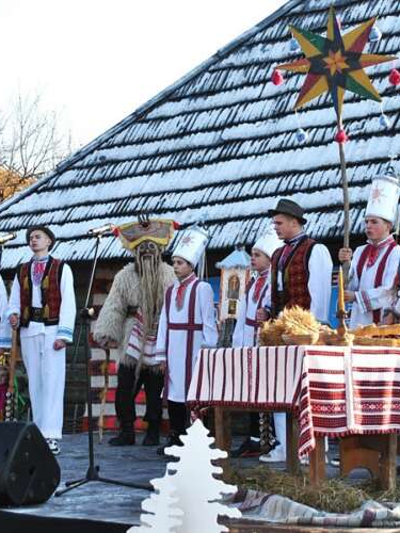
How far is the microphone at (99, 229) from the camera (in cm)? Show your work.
Opposite edges: (88, 234), (114, 226)
True size across the view ≈ 19.3 cm
Size in the image = √((114 - 88)² + (234 - 226)²) = 27 px
Focal length ≈ 1040 px
Distance = focal length × true size / size in the image = 1040 × 19.3 / 27 = 743.4 cm
